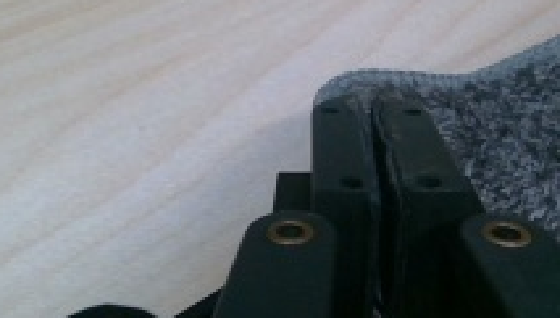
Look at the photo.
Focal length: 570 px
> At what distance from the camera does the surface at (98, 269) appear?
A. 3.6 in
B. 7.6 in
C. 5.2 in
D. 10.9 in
C
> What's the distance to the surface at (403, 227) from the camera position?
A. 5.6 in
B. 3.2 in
B
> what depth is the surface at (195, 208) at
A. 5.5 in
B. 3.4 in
A
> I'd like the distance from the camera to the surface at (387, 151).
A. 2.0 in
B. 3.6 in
B
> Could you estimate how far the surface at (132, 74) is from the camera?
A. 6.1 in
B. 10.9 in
A
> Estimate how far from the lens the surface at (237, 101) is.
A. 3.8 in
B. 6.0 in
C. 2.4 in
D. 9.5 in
B
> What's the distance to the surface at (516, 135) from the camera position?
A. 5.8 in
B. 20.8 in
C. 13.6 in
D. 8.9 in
A
